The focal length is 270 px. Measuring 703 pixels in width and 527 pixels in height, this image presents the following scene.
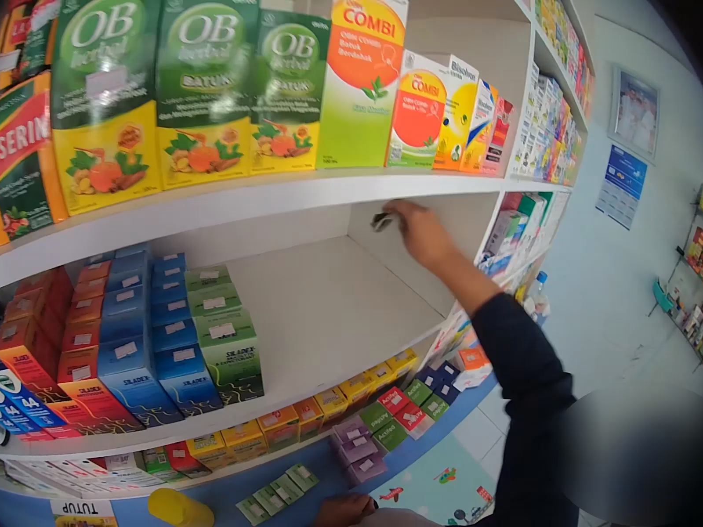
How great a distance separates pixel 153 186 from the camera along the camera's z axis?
0.351ft

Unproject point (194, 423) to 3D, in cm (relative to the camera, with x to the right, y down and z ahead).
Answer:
(-17.2, 18.1, 22.7)

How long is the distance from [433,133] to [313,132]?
0.368 ft

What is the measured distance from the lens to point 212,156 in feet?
0.394

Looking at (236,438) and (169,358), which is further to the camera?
(236,438)

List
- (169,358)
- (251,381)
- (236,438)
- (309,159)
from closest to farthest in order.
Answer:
(309,159) → (169,358) → (251,381) → (236,438)

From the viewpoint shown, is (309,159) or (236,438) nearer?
(309,159)

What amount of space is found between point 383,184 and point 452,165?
10.0 centimetres

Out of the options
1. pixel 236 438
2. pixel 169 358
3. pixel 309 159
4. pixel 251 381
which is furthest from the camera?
pixel 236 438

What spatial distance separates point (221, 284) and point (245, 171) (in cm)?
15.5

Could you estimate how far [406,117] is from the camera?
181 mm

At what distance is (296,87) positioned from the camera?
0.124 meters

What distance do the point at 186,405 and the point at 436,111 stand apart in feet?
1.201

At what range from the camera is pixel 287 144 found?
14.3cm

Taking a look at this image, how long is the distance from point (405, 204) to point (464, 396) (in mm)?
518

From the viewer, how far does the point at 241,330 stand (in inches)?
8.39

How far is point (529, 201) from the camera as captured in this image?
0.499 meters

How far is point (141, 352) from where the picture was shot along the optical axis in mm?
167

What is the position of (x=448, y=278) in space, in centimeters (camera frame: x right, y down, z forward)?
(12.3, 1.9, 32.8)

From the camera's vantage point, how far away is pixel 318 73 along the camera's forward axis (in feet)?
0.416

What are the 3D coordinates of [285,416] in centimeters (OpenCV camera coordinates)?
(-9.7, 23.6, 36.0)

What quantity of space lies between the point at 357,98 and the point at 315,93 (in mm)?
33
